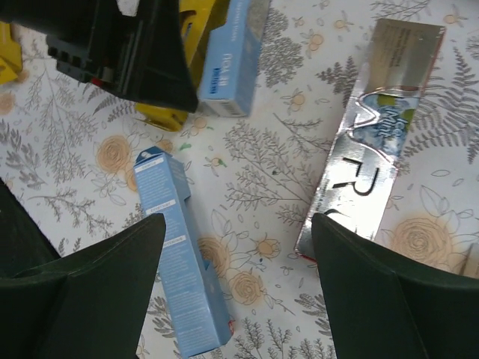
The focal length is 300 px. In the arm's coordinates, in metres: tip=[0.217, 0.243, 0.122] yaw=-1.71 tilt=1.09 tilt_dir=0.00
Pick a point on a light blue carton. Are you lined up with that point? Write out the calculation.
Light blue carton: at (200, 317)
Spot straight below the gripper: (269, 230)
Gap right in the picture ~ -0.046 m
Gap up in the picture ~ -0.065 m
Picture right, in the arm's axes = (cos(yaw), sin(yaw)) = (cos(-1.71), sin(-1.71)) = (-0.139, -0.990)
Picture up, in the arm's axes = (-sin(yaw), cos(yaw)) = (0.990, -0.139)
Move = gap right * picture right + gap up * picture up = -0.046 * (-0.139, -0.990) + (-0.065) * (0.990, -0.139) = (-0.058, 0.055) m
New position = tip + move = (0.217, 0.243) + (-0.058, 0.055) = (0.159, 0.298) m
Distance to move = sqrt((-0.058)**2 + 0.055**2) = 0.080 m
Lined up (within 0.02 m)? 0.080 >= 0.02, so no
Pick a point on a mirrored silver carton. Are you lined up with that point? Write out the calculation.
Mirrored silver carton: at (353, 192)
Spot straight below the gripper: (269, 230)
Gap right in the picture ~ 0.065 m
Gap up in the picture ~ 0.023 m
Picture right, in the arm's axes = (cos(yaw), sin(yaw)) = (cos(-1.71), sin(-1.71)) = (-0.139, -0.990)
Picture up, in the arm's axes = (-sin(yaw), cos(yaw)) = (0.990, -0.139)
Move = gap right * picture right + gap up * picture up = 0.065 * (-0.139, -0.990) + 0.023 * (0.990, -0.139) = (0.014, -0.068) m
New position = tip + move = (0.217, 0.243) + (0.014, -0.068) = (0.231, 0.175) m
Distance to move = sqrt(0.014**2 + (-0.068)**2) = 0.069 m
Lined up (within 0.02 m)? 0.069 >= 0.02, so no
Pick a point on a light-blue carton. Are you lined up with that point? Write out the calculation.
Light-blue carton: at (230, 70)
Spot straight below the gripper: (269, 230)
Gap right in the picture ~ -0.024 m
Gap up in the picture ~ 0.129 m
Picture right, in the arm's axes = (cos(yaw), sin(yaw)) = (cos(-1.71), sin(-1.71)) = (-0.139, -0.990)
Picture up, in the arm's axes = (-sin(yaw), cos(yaw)) = (0.990, -0.139)
Move = gap right * picture right + gap up * picture up = -0.024 * (-0.139, -0.990) + 0.129 * (0.990, -0.139) = (0.131, 0.006) m
New position = tip + move = (0.217, 0.243) + (0.131, 0.006) = (0.348, 0.249) m
Distance to move = sqrt(0.131**2 + 0.006**2) = 0.131 m
Lined up (within 0.02 m)? 0.131 >= 0.02, so no
